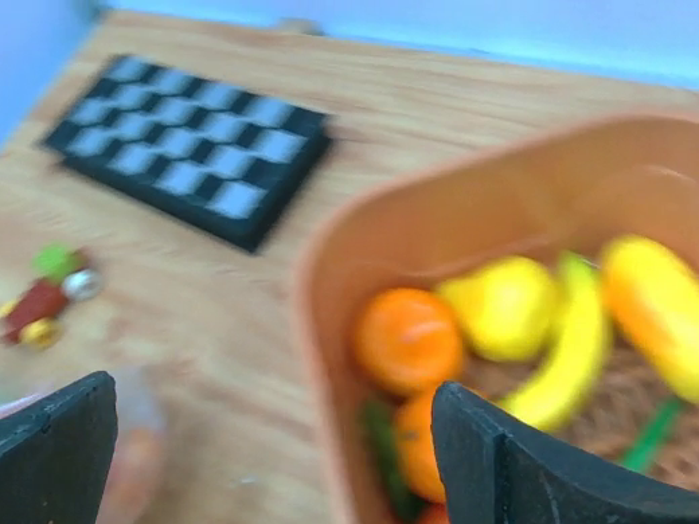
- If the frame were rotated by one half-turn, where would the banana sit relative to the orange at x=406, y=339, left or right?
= left
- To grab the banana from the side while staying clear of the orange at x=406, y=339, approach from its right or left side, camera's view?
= right
